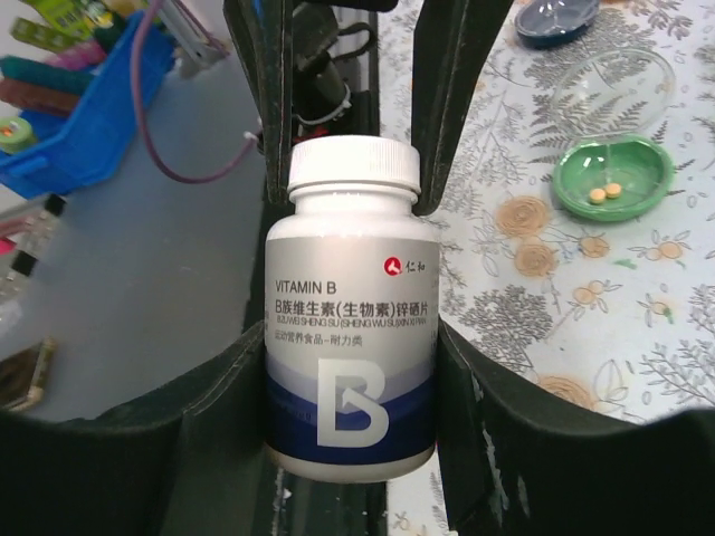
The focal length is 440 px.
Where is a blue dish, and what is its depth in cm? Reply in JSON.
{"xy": [547, 22], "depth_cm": 42.2}
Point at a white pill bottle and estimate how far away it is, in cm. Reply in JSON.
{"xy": [353, 261], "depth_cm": 10.6}
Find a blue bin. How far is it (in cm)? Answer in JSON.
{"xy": [80, 150], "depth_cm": 62.1}
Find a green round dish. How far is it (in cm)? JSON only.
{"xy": [634, 162], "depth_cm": 31.5}
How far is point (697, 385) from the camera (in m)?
0.236
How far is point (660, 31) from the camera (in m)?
0.377
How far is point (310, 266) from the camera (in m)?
0.108
